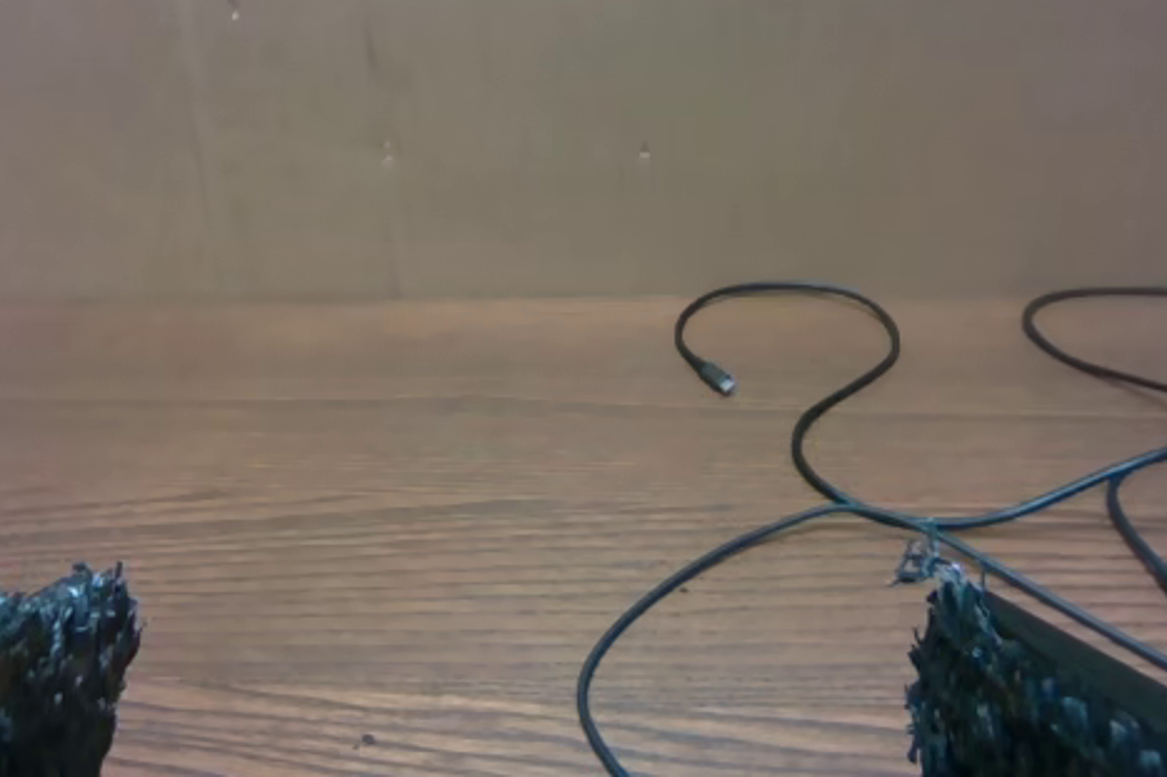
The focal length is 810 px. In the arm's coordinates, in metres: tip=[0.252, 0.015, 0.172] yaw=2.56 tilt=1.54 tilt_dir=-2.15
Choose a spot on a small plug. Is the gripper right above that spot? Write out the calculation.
Small plug: at (708, 368)
Going straight down, the gripper lands: below the image
Gap right in the image ≈ 0.102 m
Gap up in the image ≈ 0.383 m
Image right, in the arm's axes = (cos(yaw), sin(yaw)) = (cos(2.56), sin(2.56)) = (-0.836, 0.549)
Image up, in the arm's axes = (-sin(yaw), cos(yaw)) = (-0.549, -0.836)
Move = gap right × image right + gap up × image up = 0.102 × (-0.836, 0.549) + 0.383 × (-0.549, -0.836) = (-0.296, -0.264) m
Goal = tip + move = (0.252, 0.015) + (-0.296, -0.264) = (-0.044, -0.249) m
Length of the move = √((-0.296)² + (-0.264)²) = 0.397 m
Lined up (within 0.02 m)? 0.397 ≥ 0.02, so no
